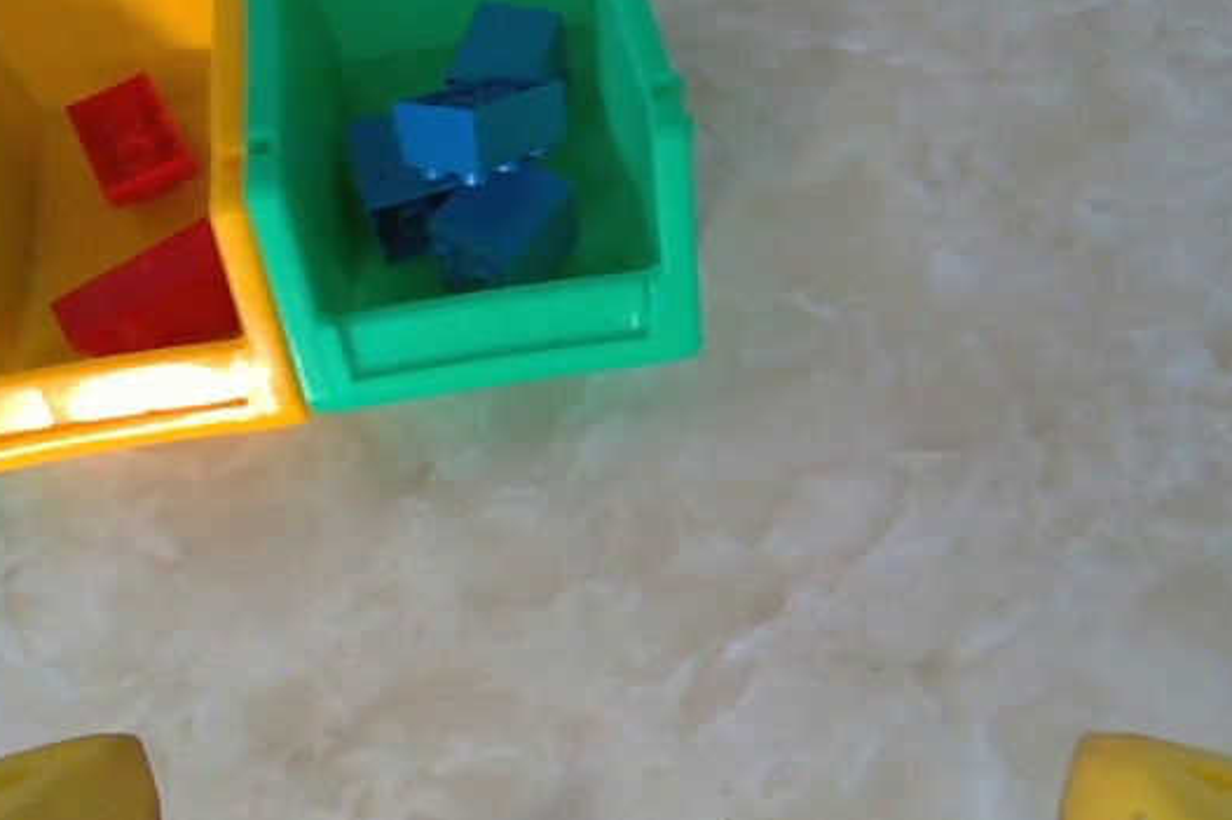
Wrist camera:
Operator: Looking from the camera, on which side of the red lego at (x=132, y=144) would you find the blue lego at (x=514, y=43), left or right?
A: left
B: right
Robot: B
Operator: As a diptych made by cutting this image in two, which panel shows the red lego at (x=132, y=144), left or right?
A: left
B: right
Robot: A
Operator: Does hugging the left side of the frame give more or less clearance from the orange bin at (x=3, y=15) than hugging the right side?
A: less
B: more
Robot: A
